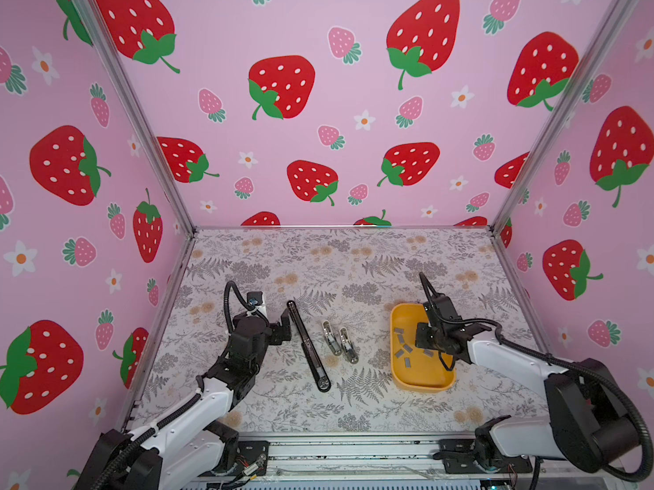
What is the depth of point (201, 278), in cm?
109.2
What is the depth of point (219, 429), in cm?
66.6
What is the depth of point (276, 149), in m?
1.023
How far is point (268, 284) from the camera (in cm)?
107.8
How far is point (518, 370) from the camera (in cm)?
53.7
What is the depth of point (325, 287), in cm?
107.3
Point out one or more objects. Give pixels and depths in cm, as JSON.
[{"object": "black long stapler", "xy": [323, 384], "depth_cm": 85.1}]
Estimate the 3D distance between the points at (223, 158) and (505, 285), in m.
1.028
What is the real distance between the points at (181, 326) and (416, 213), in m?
0.906
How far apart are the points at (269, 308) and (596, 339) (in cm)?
88.5
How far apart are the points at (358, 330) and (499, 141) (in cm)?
73.7
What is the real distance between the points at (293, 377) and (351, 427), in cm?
19.4
